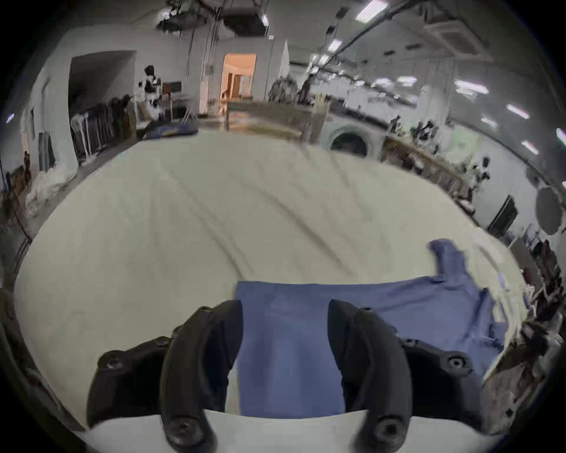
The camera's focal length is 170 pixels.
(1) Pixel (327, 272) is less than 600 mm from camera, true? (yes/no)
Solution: yes
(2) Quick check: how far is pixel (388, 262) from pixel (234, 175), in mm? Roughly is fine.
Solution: 416 mm
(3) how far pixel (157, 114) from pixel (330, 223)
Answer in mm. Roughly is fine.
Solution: 3746 mm
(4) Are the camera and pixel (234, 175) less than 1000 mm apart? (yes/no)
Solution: yes
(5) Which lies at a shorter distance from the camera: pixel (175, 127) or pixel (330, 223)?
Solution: pixel (330, 223)
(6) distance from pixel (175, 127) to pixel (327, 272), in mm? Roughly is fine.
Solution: 872 mm
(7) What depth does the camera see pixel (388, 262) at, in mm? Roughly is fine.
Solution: 296 mm
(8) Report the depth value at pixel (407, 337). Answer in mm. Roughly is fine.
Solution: 182 mm
